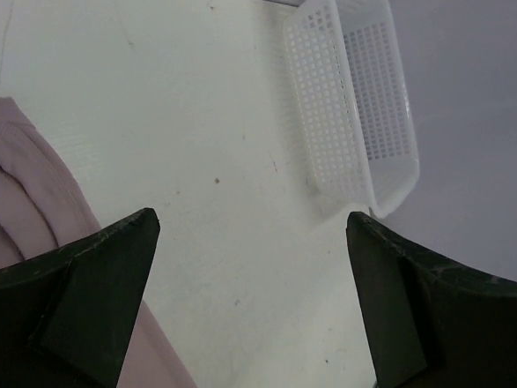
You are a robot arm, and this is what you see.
Input: Would the part of the basket near (341, 39) survive a crop that discards the left half of the image?
Output: yes
Input: After a top-bottom mirror of this image, would the part of the fabric near (39, 212) sit in the right or left half?
Output: left
